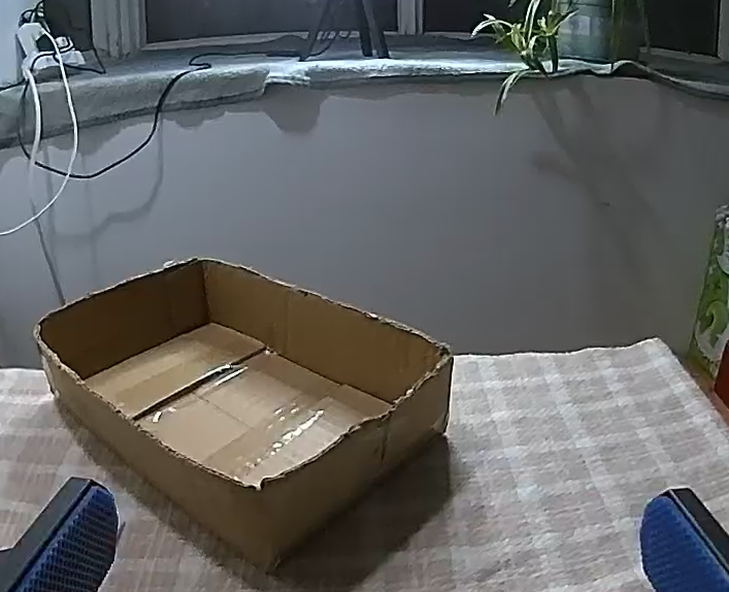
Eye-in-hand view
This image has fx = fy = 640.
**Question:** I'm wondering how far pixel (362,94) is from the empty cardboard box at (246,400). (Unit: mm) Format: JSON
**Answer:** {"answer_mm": 472}

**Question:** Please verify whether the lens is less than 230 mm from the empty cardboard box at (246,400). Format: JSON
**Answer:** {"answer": false}

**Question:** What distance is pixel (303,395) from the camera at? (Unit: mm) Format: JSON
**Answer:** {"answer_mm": 441}

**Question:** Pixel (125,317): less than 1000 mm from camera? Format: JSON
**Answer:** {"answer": true}

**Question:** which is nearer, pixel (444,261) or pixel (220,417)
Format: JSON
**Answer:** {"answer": "pixel (220,417)"}

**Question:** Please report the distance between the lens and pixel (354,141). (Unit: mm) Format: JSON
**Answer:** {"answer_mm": 794}

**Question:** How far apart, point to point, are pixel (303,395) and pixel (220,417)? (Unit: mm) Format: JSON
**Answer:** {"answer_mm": 61}

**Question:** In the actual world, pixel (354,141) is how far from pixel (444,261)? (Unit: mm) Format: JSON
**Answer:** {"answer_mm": 204}

